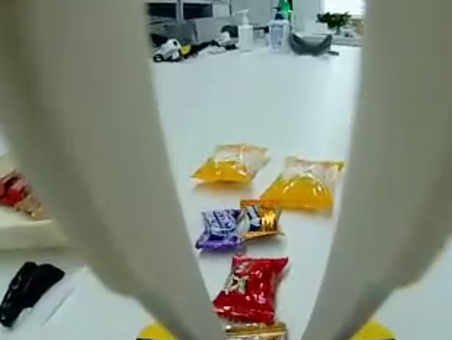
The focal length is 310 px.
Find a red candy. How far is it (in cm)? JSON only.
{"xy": [246, 298], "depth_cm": 13.3}
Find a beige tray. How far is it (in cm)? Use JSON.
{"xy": [2, 235], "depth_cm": 14.2}
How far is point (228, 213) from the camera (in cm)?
19.8
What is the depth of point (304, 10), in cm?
424.2
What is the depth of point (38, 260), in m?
0.157
